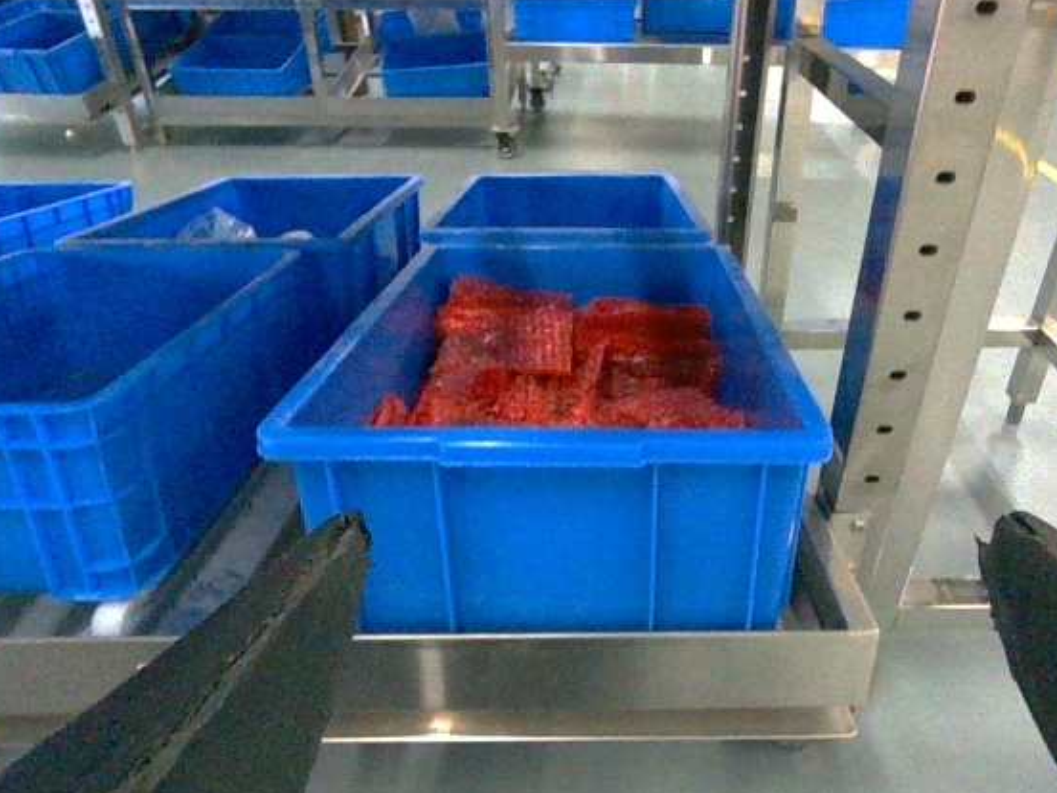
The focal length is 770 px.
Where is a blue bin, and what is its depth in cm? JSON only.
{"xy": [504, 527], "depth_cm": 48.5}
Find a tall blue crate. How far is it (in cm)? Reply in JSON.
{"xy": [33, 215], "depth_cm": 109.5}
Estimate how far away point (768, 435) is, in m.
0.46
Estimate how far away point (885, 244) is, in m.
0.51
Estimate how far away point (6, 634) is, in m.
0.58
